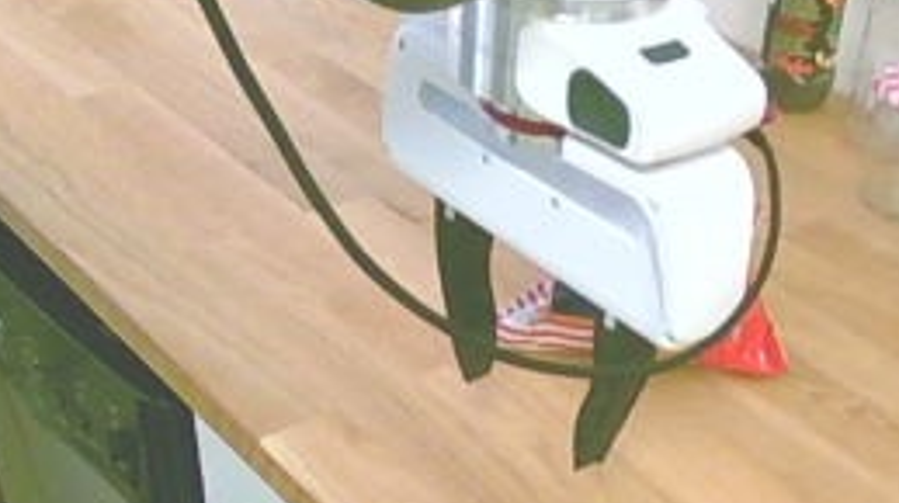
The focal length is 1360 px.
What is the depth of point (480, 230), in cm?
62.5
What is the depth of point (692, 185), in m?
0.506
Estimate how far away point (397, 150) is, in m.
0.627
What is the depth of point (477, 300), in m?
0.647
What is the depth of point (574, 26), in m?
0.498
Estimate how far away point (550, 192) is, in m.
0.558
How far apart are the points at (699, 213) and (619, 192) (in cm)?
3.9
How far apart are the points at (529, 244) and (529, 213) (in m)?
0.014
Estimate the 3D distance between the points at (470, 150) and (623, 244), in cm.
9.7
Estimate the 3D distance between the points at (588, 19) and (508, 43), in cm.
3.2
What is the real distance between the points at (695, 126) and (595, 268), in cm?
8.4
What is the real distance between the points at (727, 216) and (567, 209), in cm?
7.2
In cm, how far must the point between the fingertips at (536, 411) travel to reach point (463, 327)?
5.3
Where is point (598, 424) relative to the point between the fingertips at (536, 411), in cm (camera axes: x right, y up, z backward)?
3.2, -0.8, 5.0
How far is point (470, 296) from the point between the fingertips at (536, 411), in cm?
6.3
